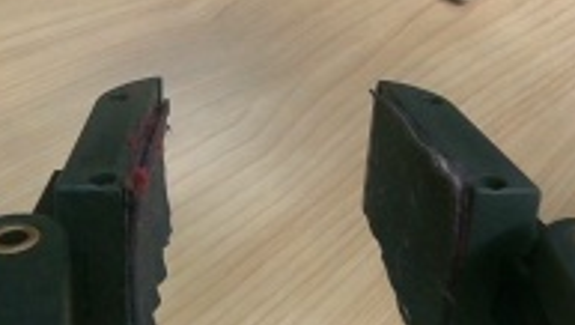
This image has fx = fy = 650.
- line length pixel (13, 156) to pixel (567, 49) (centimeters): 30.4
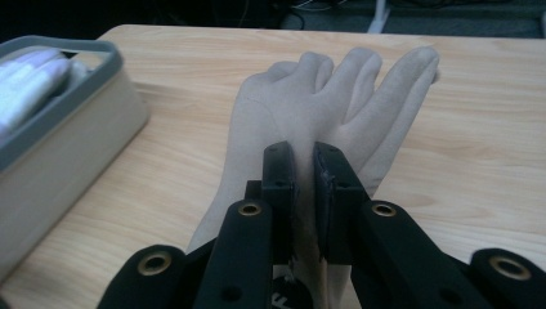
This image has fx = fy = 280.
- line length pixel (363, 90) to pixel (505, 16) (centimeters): 183.4
